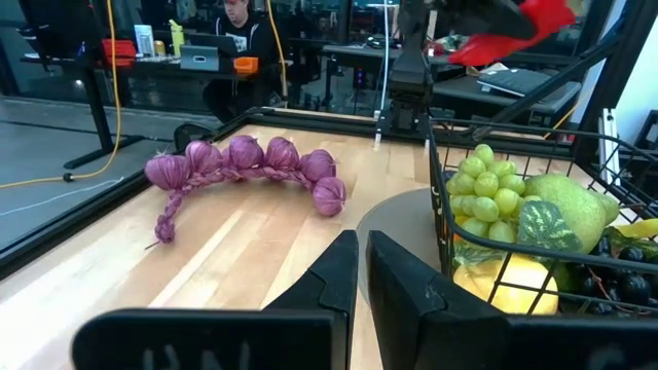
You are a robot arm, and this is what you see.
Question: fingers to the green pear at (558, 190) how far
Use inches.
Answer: 10.3

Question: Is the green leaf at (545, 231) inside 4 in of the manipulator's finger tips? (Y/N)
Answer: N

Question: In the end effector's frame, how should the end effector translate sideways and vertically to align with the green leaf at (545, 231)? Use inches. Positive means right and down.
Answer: [6.0, 2.5]

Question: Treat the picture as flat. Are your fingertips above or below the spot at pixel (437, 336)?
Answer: above

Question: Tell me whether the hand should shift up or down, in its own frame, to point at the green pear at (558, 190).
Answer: down

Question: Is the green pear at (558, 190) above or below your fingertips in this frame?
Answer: above

